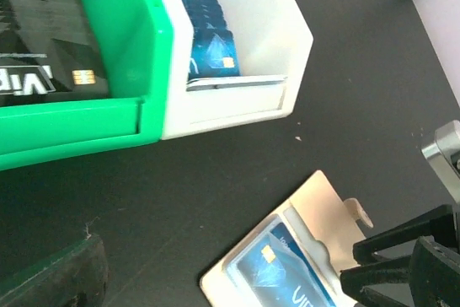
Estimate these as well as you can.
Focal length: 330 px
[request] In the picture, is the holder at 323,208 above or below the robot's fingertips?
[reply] above
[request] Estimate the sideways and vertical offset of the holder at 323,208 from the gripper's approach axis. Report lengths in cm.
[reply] right: 6 / down: 11
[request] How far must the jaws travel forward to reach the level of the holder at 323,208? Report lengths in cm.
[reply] 17
